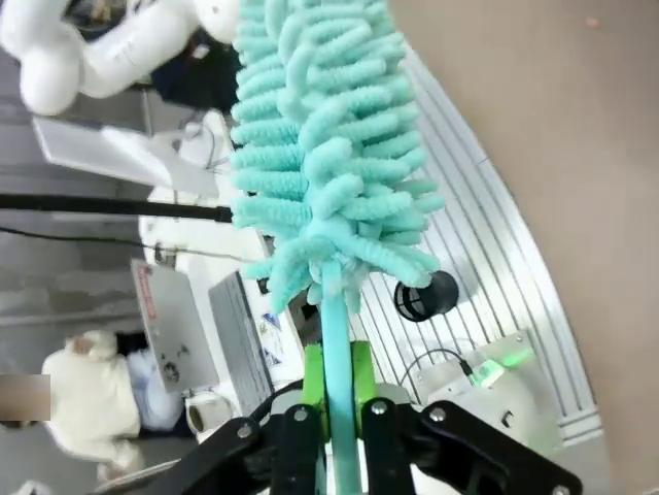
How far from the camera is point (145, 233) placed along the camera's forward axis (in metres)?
1.24

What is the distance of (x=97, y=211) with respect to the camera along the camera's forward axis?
0.33 m

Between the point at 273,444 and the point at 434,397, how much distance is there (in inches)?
24.28

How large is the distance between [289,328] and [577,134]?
0.62 metres

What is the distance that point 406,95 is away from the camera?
0.12 m

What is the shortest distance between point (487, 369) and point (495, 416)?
136 millimetres

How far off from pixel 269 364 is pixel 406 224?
0.74 metres

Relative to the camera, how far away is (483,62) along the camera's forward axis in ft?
1.51

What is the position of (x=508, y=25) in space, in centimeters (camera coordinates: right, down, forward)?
(26.3, -33.7, 42.9)

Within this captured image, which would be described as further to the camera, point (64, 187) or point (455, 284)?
point (64, 187)

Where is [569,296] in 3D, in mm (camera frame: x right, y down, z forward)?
(304, 53, 400)

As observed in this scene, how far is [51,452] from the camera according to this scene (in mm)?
1419

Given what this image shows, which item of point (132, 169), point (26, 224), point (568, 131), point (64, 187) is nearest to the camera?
point (568, 131)

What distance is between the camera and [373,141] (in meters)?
0.12

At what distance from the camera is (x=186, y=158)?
97.7 centimetres

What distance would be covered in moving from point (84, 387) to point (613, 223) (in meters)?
1.68

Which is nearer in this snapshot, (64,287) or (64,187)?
(64,287)

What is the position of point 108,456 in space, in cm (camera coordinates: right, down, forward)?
(-95.3, 87.0, 123.2)

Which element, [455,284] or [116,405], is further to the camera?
[116,405]

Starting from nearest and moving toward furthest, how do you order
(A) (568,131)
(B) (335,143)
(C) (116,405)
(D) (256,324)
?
(B) (335,143)
(A) (568,131)
(D) (256,324)
(C) (116,405)

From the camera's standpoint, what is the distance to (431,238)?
0.68 meters

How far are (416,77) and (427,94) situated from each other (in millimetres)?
43

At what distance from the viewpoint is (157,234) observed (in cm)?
116.5
